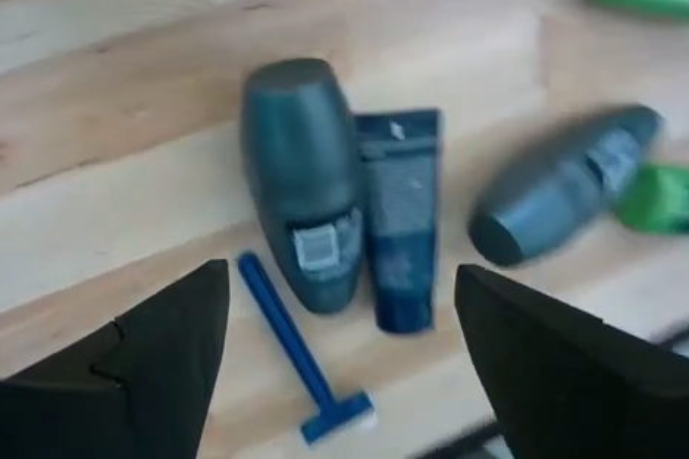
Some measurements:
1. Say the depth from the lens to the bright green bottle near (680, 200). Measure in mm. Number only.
246
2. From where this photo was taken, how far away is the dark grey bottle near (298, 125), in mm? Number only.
163
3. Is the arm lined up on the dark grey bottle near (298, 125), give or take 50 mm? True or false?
true
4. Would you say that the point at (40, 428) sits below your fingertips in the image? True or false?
true
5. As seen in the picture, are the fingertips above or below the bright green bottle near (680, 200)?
below
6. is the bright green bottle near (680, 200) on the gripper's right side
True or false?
true
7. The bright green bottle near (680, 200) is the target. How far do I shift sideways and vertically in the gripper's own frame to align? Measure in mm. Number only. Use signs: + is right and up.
188, -30
